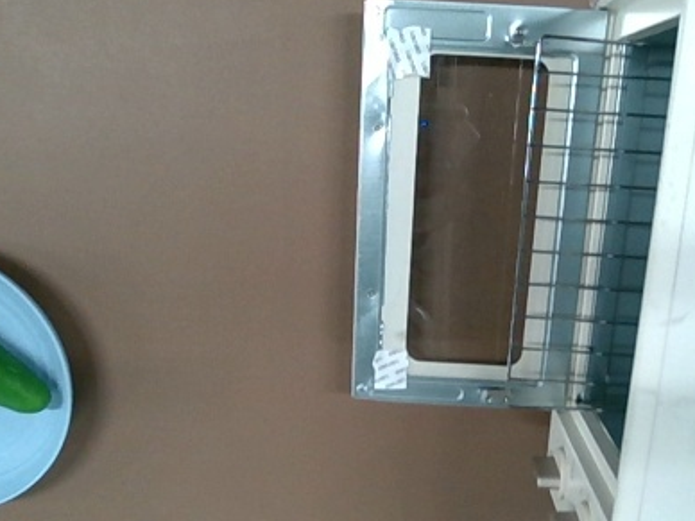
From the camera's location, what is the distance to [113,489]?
59.9 cm

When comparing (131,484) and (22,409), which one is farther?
(131,484)

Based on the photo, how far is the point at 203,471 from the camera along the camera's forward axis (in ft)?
1.935

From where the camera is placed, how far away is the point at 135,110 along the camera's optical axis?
53.2 cm

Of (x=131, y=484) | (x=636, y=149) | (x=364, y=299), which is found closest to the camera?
(x=636, y=149)

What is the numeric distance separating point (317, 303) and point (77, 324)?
19.3cm

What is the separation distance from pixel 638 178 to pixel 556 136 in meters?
0.064

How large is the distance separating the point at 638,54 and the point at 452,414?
30.9 centimetres

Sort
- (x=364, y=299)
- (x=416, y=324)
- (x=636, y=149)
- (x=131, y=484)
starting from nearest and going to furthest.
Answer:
(x=636, y=149) → (x=364, y=299) → (x=416, y=324) → (x=131, y=484)

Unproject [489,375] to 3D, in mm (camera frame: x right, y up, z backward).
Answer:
(108, -87, -515)

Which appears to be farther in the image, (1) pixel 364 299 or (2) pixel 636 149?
(1) pixel 364 299

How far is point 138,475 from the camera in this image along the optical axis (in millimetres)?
595

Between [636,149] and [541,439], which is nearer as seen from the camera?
[636,149]

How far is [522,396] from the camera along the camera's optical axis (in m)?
0.511

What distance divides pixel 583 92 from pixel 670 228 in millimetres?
180

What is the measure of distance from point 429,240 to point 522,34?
16.6cm

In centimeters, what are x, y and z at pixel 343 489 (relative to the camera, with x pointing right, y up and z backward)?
(-0.4, -19.6, -58.5)

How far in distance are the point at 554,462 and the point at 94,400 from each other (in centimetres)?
37.3

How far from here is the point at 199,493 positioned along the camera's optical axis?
0.594 metres

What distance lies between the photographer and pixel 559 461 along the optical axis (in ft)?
1.581

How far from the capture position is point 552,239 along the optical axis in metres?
0.491

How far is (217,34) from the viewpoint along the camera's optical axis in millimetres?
517

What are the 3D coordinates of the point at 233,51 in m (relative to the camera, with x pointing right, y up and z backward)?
(-0.081, 0.152, -0.518)
